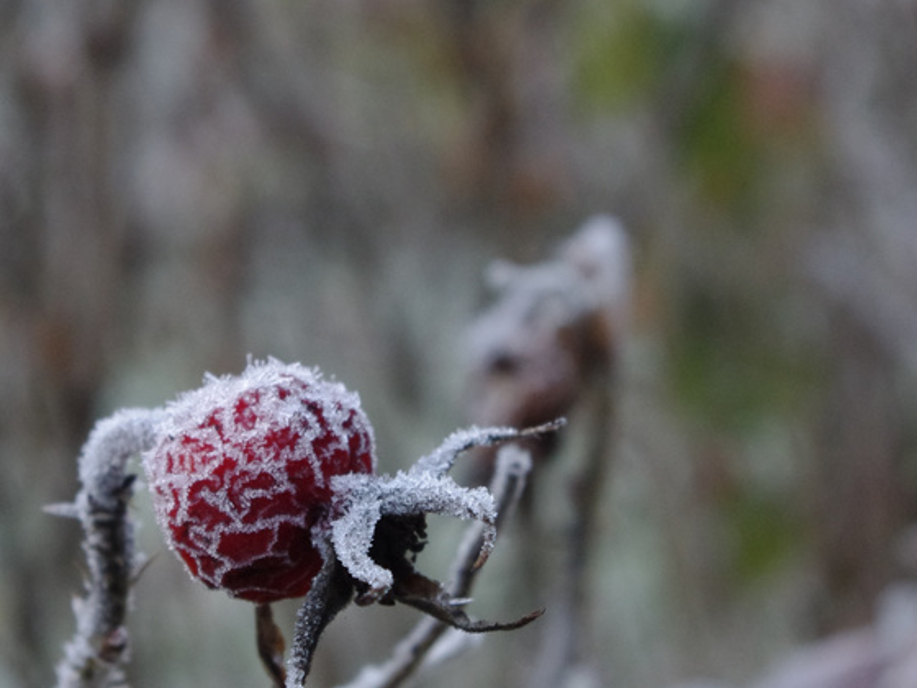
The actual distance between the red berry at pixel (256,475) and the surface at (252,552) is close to 0.7 centimeters.
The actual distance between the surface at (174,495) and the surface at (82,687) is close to 2.2 centimeters.
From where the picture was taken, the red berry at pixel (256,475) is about 22.9 centimeters away.
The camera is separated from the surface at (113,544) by 23.0 centimeters.
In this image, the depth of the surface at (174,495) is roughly 22.9 centimeters.
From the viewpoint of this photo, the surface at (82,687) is 23.8 centimeters away.
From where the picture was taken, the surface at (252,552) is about 23.0 centimeters away.
